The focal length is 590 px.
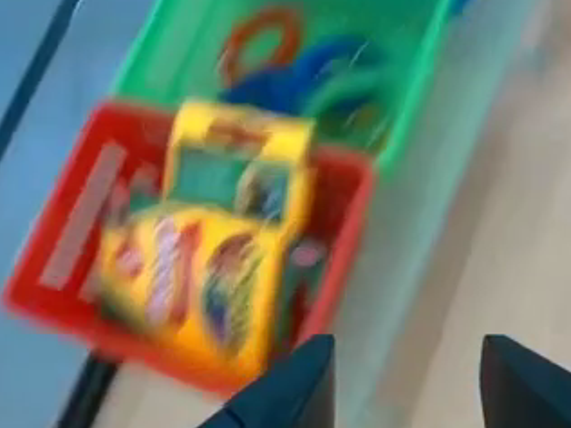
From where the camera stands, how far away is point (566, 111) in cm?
42.9

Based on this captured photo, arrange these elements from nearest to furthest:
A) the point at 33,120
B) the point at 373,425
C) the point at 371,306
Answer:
the point at 371,306
the point at 373,425
the point at 33,120

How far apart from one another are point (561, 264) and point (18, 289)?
337 millimetres

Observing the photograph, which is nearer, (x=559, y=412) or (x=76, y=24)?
(x=559, y=412)

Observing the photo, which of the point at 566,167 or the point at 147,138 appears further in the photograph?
the point at 566,167

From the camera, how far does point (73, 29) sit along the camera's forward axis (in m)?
1.750

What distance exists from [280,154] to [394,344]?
0.713ft

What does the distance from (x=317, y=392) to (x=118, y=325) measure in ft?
0.734

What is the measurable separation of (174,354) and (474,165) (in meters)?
0.279

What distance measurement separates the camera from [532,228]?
40.9 cm

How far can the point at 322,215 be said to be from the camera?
0.268 metres

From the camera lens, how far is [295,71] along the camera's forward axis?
338 mm

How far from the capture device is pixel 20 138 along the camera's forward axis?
168.6 cm

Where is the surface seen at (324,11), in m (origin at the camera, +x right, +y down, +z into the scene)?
(0.023, -0.115, 0.344)

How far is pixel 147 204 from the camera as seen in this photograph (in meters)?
0.285

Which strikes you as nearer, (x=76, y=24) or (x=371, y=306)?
(x=371, y=306)

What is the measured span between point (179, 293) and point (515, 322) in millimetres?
247

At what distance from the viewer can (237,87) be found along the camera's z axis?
34.3 centimetres

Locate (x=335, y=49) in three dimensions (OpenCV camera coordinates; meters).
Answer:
(0.029, -0.092, 0.336)

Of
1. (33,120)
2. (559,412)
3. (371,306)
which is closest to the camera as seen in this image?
(559,412)

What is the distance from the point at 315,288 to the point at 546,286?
21.9 cm

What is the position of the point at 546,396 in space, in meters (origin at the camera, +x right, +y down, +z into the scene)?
(0.035, 0.024, 0.073)

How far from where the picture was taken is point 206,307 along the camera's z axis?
258mm
